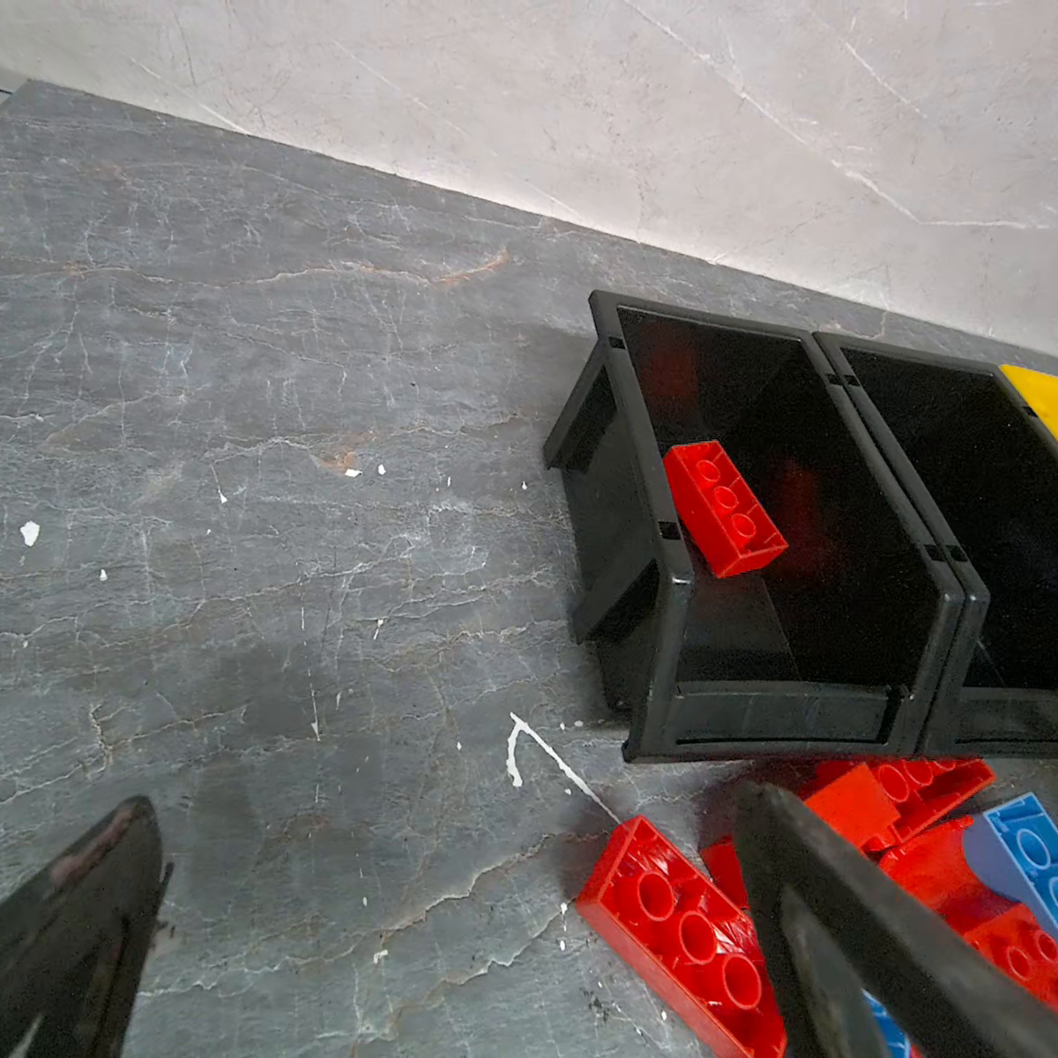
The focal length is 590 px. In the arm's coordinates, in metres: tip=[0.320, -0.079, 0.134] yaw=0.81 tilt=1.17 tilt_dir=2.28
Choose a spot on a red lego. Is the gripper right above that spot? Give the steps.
Red lego: pixel (726, 519)
Where the gripper would land: (367, 940)
Gap right in the image: about 0.152 m
Gap up in the image: about 0.150 m
Image right, in the arm's axes = (cos(yaw), sin(yaw)) = (cos(0.81), sin(0.81)) = (0.689, 0.724)
Image up, in the arm's axes = (-sin(yaw), cos(yaw)) = (-0.724, 0.689)
Move = gap right * image right + gap up * image up = 0.152 * (0.689, 0.724) + 0.150 * (-0.724, 0.689) = (-0.004, 0.213) m
Target = tip + move = (0.320, -0.079) + (-0.004, 0.213) = (0.316, 0.134) m
Distance to move = sqrt((-0.004)^2 + 0.213^2) = 0.213 m
Lined up (within 0.02 m)? 0.213 >= 0.02, so no
